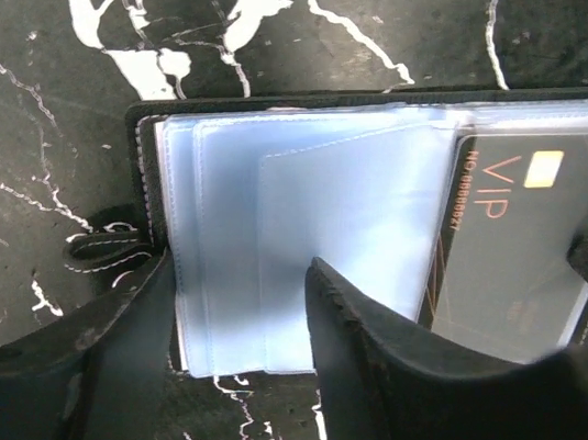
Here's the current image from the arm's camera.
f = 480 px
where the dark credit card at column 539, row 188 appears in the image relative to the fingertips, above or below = above
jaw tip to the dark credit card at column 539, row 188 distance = 92 millimeters
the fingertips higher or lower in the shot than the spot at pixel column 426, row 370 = higher
